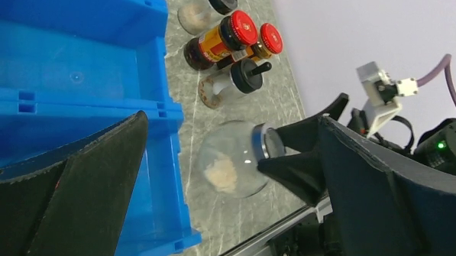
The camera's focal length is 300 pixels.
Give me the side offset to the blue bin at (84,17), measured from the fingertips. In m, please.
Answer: 0.201 m left
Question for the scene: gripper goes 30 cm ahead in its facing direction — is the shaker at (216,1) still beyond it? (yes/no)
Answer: yes
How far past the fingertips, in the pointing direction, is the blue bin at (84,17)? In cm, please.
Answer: 22.7 cm
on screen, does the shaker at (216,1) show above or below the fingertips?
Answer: above
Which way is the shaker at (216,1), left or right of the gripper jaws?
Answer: left
